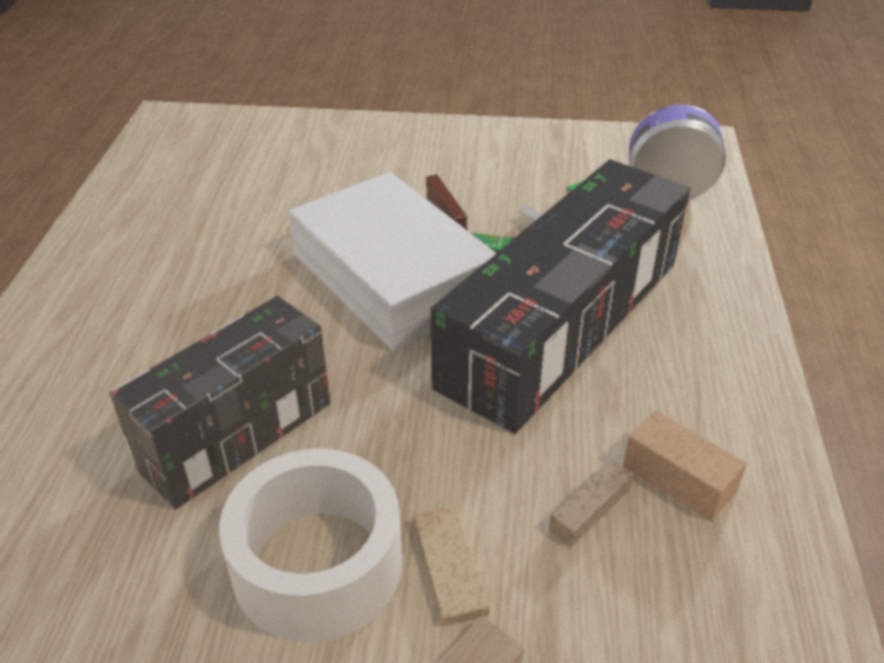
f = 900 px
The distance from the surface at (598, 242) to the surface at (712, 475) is 8 inches.
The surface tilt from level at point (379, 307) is 90°.
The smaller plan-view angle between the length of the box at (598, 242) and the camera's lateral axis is 53°.
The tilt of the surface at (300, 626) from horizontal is 90°.
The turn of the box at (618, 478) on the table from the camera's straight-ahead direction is 44°.
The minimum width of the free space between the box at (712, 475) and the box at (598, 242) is 3 inches.
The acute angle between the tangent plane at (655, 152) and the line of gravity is 0°.
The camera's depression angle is 42°.
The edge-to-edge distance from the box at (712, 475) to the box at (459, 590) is 5 inches.
